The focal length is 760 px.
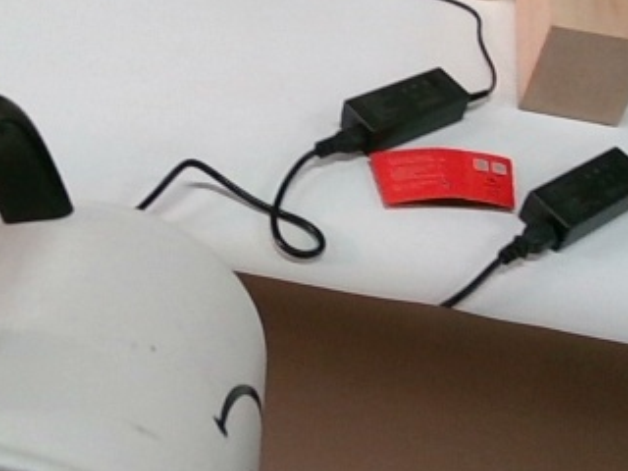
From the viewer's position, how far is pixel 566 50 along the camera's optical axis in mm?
641

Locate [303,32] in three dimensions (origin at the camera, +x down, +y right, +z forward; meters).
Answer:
(-0.194, -0.011, 0.729)

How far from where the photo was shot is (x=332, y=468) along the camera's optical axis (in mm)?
450

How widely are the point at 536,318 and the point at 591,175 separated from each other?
139mm

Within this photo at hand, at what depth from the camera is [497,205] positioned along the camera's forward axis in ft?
2.00

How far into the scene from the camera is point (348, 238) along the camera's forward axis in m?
0.57

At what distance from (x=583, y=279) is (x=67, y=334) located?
50.5 centimetres

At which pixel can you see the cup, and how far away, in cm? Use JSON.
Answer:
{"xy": [32, 405], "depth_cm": 11.0}

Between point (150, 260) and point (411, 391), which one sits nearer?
point (150, 260)

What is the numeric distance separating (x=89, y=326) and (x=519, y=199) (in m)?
0.53

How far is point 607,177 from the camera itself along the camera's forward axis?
60.7 cm

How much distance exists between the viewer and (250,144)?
623mm

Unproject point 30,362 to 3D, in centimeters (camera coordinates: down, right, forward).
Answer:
(2.0, -4.4, 11.7)

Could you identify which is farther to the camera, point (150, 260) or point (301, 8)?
point (301, 8)

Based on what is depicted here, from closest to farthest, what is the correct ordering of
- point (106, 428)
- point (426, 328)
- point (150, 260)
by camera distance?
point (106, 428)
point (150, 260)
point (426, 328)

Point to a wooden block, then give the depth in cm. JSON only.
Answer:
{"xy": [583, 4], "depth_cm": 64.8}

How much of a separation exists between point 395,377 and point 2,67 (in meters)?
0.43

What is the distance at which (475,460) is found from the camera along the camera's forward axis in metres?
0.46

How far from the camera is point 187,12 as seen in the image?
727mm
